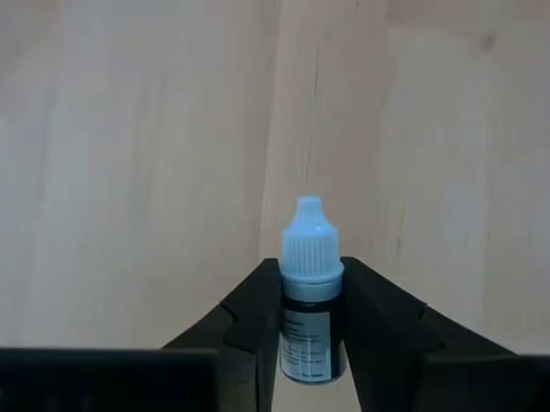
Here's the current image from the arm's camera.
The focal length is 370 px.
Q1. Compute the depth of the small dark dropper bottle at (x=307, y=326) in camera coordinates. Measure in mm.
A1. Estimated at 90 mm.

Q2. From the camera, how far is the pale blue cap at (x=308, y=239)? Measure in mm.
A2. 91 mm, roughly.

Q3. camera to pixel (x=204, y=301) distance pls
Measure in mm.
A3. Around 156 mm.

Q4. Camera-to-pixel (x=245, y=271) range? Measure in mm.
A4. It's 158 mm away.

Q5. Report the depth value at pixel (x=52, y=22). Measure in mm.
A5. Estimated at 165 mm.

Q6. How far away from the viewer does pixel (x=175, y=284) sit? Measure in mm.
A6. Its depth is about 156 mm.

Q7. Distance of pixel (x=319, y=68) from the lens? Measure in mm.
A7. 167 mm.

